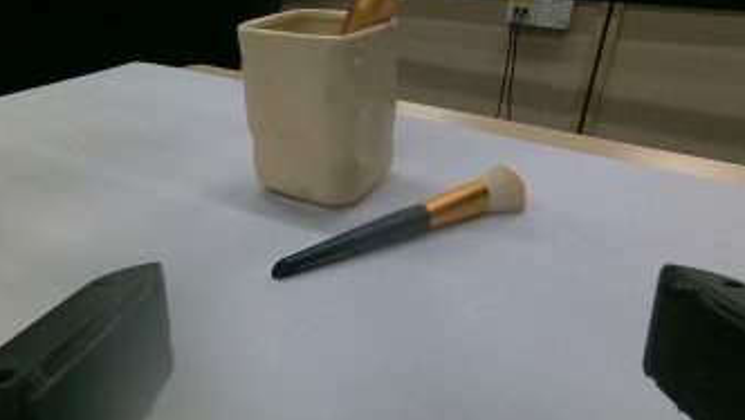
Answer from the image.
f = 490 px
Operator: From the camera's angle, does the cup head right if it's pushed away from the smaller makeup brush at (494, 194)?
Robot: no
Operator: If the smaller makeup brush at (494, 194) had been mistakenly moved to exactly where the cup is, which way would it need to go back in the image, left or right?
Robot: right
